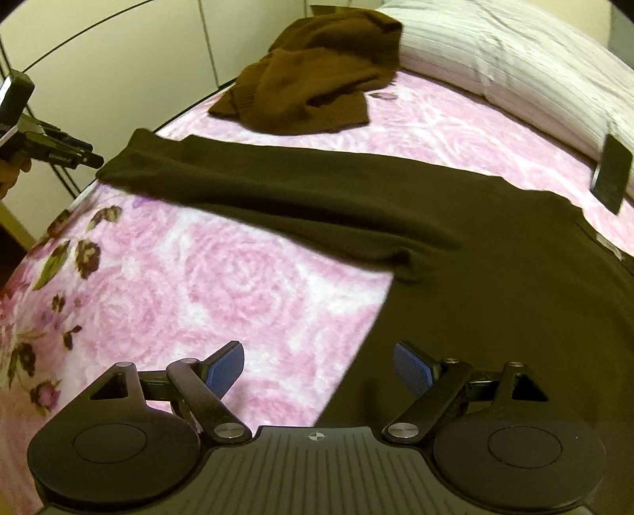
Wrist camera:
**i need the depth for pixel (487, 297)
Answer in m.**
0.241 meters.

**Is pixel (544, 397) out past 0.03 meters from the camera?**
Yes.

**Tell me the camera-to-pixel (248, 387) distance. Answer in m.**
0.207 meters.

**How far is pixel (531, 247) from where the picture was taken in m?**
0.267 meters.

